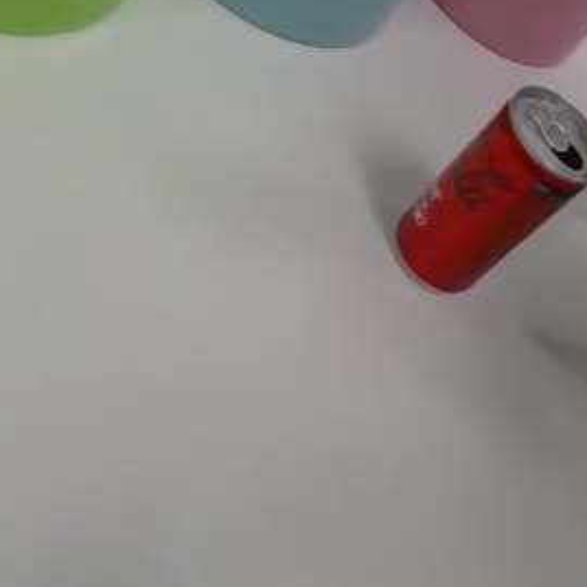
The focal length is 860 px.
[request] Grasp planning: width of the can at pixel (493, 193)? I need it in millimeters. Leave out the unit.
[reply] 50
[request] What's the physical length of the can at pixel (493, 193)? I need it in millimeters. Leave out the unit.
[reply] 112
